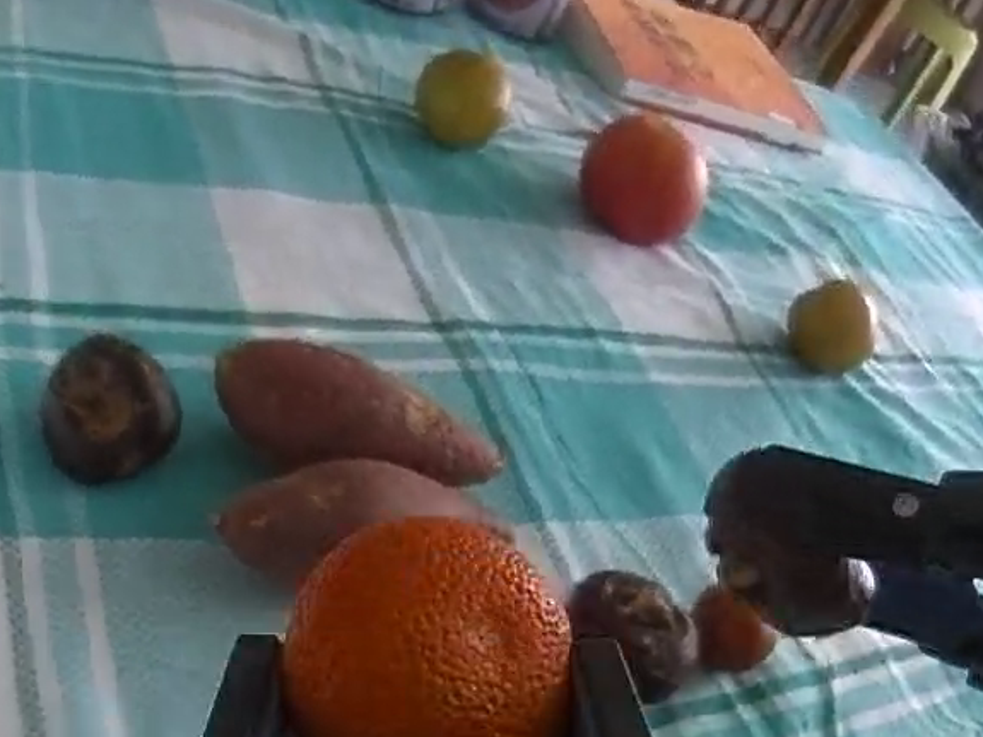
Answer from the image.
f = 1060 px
the dark fruit real width:
42 mm
closer to viewer the dark fruit vs the orange tangerine:
the orange tangerine
sensor-to-orange book distance:
714 mm
distance camera to the checked tablecloth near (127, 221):
390 mm
